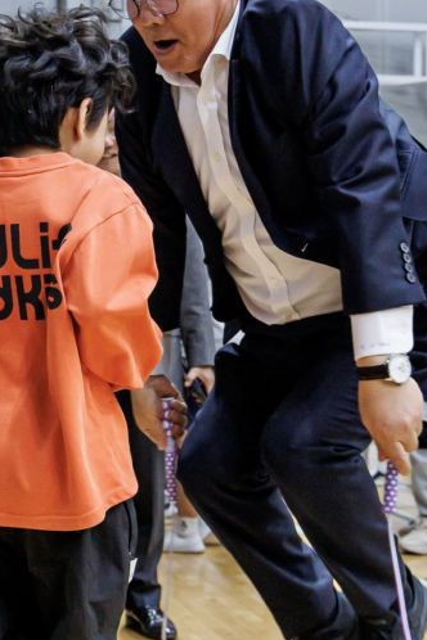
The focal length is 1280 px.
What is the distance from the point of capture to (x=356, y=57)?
91.1 inches

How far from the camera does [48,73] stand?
2.04m

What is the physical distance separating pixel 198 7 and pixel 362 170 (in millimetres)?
416

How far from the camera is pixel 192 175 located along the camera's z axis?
2.50 meters

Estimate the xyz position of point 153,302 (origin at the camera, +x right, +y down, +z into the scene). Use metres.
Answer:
(-0.13, -0.04, 2.74)

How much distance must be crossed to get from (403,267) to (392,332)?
0.11 meters

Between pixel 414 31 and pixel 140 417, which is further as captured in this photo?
pixel 414 31

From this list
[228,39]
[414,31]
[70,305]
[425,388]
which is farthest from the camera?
[414,31]

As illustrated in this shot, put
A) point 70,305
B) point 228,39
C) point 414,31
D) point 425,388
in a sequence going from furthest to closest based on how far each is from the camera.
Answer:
1. point 414,31
2. point 425,388
3. point 228,39
4. point 70,305

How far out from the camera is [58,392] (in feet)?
6.52

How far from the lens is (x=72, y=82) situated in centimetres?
208

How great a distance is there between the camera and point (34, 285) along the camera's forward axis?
6.56ft

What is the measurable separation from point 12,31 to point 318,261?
0.72 meters

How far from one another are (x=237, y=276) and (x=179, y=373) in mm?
1470

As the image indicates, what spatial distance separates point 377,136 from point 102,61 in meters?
0.51

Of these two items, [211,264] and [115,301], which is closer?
[115,301]

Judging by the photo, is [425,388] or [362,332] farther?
[425,388]

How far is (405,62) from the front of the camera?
10.4 metres

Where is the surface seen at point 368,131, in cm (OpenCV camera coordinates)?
(27, -33, 226)

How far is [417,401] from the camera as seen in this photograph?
7.31ft

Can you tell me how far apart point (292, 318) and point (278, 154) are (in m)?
0.35

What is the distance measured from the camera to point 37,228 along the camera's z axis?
1988 millimetres

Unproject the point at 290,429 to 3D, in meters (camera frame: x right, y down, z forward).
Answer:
(0.14, 0.20, 2.36)
